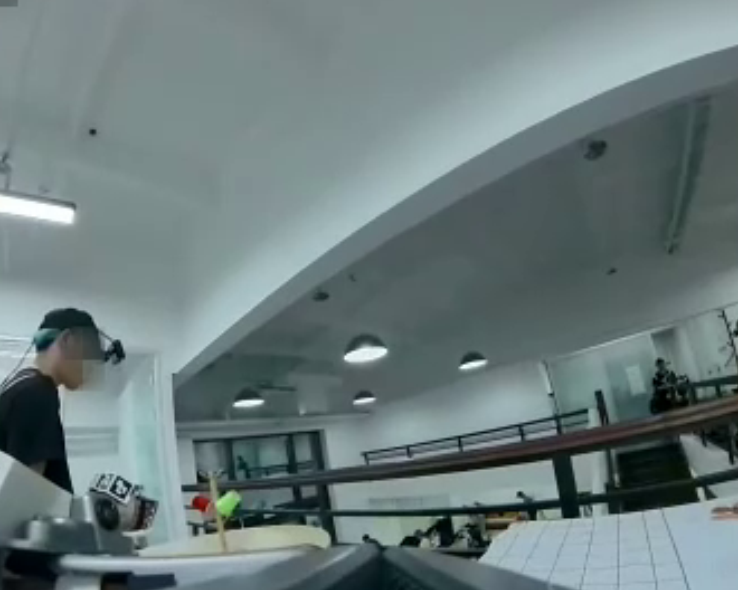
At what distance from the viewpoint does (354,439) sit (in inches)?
241.69

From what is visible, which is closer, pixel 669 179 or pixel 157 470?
pixel 157 470

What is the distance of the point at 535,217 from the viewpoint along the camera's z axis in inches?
131.40

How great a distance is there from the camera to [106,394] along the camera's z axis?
7.928 feet

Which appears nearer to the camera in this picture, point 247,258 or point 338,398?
point 247,258

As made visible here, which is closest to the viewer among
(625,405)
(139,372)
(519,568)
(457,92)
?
(519,568)

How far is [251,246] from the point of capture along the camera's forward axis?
7.160 ft

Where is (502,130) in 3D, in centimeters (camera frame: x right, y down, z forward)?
(47.9, -62.8, 119.4)

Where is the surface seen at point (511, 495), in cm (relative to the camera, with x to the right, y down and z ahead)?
(230.6, 310.8, 441.8)

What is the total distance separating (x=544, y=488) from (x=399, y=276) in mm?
3859

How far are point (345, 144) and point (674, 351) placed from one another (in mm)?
5368

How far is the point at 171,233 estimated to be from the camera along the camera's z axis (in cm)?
291.7

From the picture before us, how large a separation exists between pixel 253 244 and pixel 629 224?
4082 mm

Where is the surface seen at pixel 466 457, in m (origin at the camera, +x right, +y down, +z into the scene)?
(0.347, 0.560, 1.049)

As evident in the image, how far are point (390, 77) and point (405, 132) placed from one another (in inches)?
16.01

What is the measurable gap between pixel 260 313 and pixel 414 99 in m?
1.485

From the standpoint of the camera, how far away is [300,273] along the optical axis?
1.805 meters

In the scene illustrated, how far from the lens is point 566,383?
4.860 m

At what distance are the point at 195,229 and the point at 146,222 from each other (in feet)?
1.438

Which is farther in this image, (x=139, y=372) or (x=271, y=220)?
(x=139, y=372)

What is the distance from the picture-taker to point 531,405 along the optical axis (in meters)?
4.892

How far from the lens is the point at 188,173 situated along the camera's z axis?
8.139ft

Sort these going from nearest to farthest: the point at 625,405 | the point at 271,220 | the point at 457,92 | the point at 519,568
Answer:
the point at 519,568, the point at 457,92, the point at 271,220, the point at 625,405
